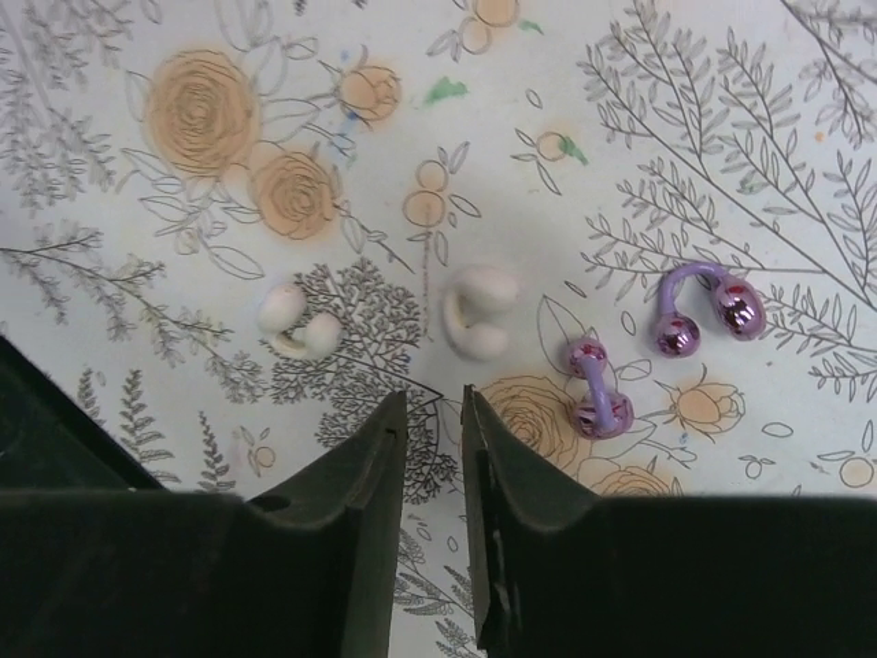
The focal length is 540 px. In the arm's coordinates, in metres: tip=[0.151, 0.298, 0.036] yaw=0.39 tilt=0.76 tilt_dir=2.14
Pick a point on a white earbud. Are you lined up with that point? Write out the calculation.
White earbud: at (483, 291)
Going straight down, the gripper lands at: (448, 384)
Error right in the image ≈ 0.011 m
Error up in the image ≈ 0.030 m
Image right, in the arm's axes = (cos(yaw), sin(yaw)) = (cos(0.39), sin(0.39)) = (0.925, 0.380)
Image up, in the arm's axes = (-sin(yaw), cos(yaw)) = (-0.380, 0.925)
Move = error right × image right + error up × image up = 0.011 × (0.925, 0.380) + 0.030 × (-0.380, 0.925) = (-0.001, 0.032) m
Target = tip + move = (0.151, 0.298) + (-0.001, 0.032) = (0.150, 0.330) m
Distance to move = √((-0.001)² + 0.032²) = 0.032 m
Lined up (within 0.02 m)? 0.032 ≥ 0.02, so no
